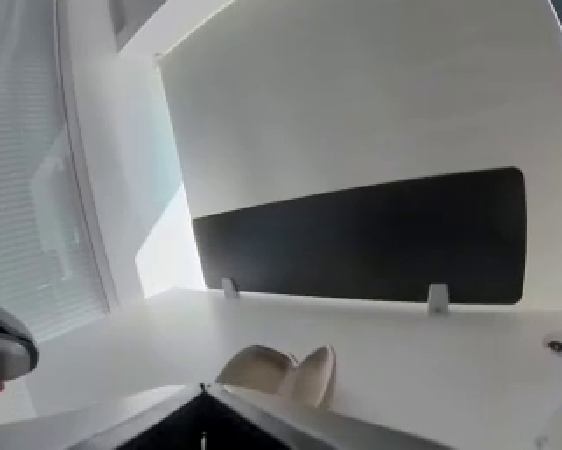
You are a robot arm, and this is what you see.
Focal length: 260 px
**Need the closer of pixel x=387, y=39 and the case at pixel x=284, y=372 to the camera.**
the case at pixel x=284, y=372

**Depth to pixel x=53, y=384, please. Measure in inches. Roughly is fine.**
13 inches

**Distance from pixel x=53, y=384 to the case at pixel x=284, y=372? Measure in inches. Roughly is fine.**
18 inches

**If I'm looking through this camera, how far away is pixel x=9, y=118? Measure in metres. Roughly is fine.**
0.52 metres

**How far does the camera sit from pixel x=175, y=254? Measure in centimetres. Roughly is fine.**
101 centimetres

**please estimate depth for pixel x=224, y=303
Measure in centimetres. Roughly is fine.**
72 centimetres

